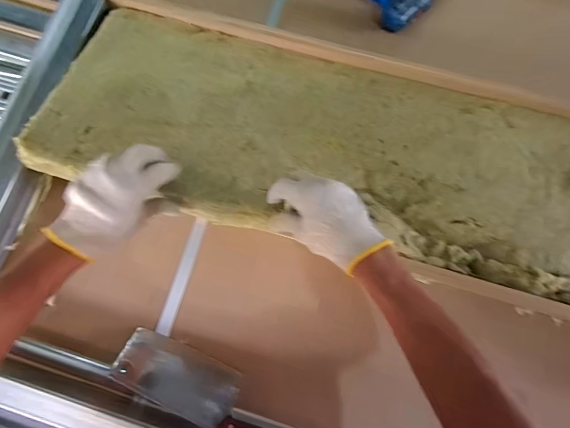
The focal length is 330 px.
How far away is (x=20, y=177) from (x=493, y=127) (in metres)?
0.771

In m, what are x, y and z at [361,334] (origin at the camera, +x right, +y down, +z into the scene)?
(0.115, 0.183, 0.506)

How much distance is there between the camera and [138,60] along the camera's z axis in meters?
0.547

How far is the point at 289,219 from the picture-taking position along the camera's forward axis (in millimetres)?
420

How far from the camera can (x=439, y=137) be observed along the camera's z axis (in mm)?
555

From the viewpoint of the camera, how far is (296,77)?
571 millimetres

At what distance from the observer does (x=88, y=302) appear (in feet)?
1.888

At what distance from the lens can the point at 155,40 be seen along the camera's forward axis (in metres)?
0.571

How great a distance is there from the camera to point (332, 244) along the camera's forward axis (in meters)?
0.379

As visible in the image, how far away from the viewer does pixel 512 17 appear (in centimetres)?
58.7

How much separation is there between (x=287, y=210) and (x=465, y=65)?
0.465m

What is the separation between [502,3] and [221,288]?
69.5 cm

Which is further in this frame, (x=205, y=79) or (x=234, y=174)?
(x=205, y=79)

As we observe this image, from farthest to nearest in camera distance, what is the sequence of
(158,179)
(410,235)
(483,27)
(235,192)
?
(483,27) > (410,235) > (235,192) > (158,179)

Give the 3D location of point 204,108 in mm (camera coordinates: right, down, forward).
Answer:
(-130, -169, 531)

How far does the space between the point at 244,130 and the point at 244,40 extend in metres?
0.186

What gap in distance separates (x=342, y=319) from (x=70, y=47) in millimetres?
670

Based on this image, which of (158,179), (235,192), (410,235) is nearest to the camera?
(158,179)

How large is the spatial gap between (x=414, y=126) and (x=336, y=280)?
281 mm

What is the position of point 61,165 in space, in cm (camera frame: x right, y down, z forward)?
(-32.0, -6.9, 46.5)

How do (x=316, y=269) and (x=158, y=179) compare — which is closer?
(x=158, y=179)

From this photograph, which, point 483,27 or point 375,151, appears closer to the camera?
point 375,151

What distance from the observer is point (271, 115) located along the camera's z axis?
0.540 meters
